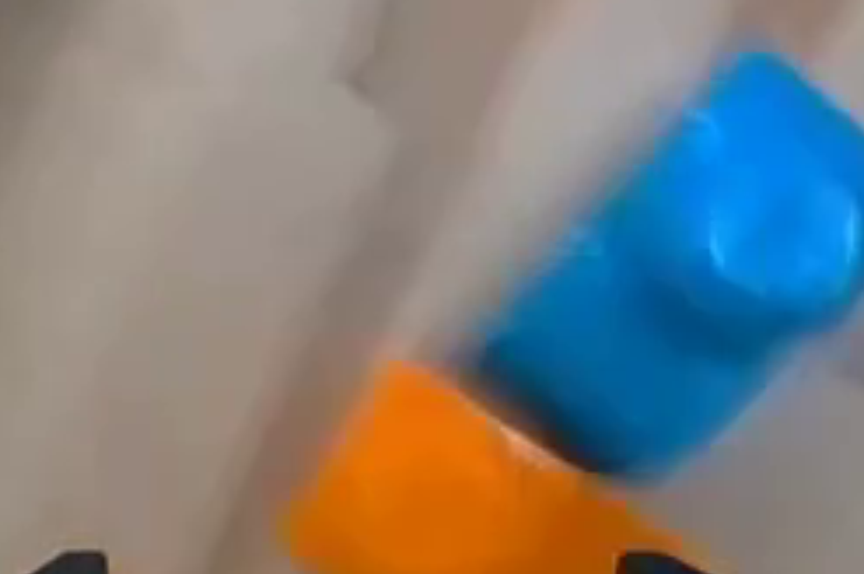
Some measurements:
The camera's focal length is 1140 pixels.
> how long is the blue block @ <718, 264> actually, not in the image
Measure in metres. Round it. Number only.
0.06
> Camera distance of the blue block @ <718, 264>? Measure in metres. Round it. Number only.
0.14
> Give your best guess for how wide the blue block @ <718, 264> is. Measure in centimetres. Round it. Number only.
3
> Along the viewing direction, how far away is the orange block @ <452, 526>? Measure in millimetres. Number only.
153
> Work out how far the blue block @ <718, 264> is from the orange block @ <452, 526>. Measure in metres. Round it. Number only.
0.05
